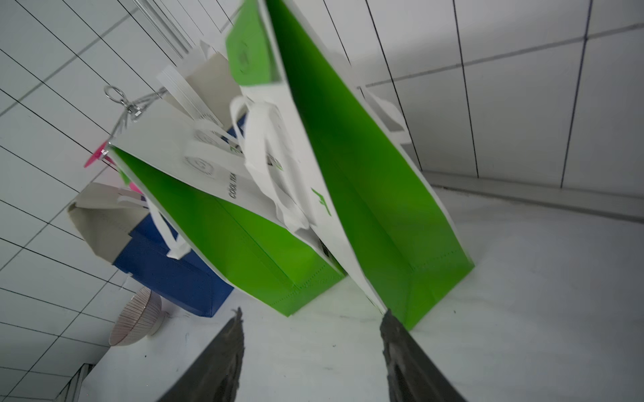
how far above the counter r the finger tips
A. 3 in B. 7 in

B.

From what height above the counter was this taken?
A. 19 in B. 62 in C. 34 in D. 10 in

D.

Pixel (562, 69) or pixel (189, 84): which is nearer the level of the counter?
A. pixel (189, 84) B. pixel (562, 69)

B.

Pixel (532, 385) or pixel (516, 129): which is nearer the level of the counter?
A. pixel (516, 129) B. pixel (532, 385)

B.

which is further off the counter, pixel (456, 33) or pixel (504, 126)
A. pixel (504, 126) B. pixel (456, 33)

B.

